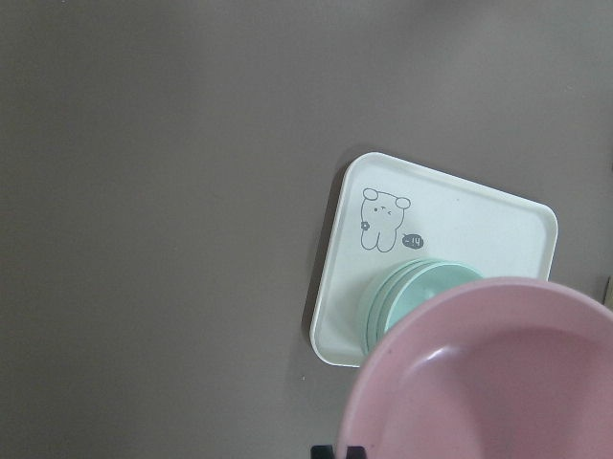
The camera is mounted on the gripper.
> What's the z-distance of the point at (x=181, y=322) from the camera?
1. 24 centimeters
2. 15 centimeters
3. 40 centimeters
3
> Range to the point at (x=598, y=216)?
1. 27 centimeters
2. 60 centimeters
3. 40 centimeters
2
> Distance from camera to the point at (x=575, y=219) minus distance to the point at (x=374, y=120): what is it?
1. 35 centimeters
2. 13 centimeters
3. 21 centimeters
2
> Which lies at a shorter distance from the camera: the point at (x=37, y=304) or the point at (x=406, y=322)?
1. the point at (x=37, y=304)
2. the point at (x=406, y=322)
2
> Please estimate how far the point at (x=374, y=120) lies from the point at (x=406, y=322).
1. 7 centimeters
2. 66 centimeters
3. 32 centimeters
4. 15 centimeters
3
